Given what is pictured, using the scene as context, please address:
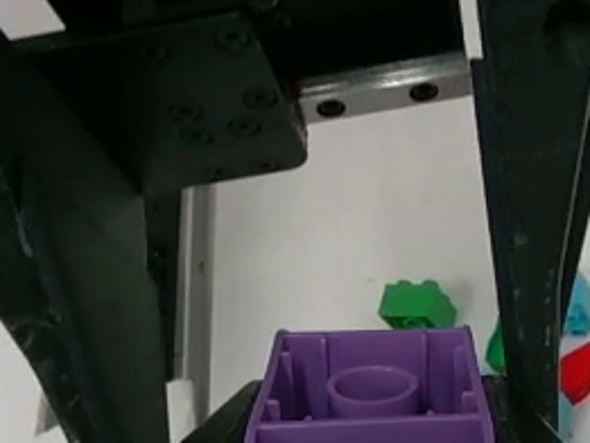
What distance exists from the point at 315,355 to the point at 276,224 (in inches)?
18.18

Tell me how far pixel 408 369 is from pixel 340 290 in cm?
40.4

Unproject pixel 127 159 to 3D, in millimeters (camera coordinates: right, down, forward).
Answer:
(-34, -12, 190)

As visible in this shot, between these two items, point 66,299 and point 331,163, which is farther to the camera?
point 331,163

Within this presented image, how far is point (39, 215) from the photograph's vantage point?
0.491ft

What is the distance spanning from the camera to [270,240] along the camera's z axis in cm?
60.6

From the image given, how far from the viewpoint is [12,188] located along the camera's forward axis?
14.6cm

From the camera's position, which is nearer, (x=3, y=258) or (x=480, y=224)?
(x=3, y=258)

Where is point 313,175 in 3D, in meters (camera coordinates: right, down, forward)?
(0.014, -0.031, 0.619)

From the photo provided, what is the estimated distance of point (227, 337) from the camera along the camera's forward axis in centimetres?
57.9

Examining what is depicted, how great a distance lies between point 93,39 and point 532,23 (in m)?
0.08

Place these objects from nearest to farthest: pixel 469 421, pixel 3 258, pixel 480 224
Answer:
1. pixel 469 421
2. pixel 3 258
3. pixel 480 224

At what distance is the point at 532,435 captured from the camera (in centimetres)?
10.9

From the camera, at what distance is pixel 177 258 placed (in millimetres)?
625

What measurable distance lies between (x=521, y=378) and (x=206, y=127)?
3.15 inches

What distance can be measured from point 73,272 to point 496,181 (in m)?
0.07

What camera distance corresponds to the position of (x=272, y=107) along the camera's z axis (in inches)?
6.97

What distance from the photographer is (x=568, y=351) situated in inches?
17.40

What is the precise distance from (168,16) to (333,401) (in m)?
0.07

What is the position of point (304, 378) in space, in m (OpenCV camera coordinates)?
(0.002, 0.026, 0.149)

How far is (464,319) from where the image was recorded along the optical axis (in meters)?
0.49

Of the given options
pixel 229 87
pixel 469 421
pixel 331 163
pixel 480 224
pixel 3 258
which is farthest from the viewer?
pixel 331 163

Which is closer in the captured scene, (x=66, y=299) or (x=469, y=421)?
(x=469, y=421)
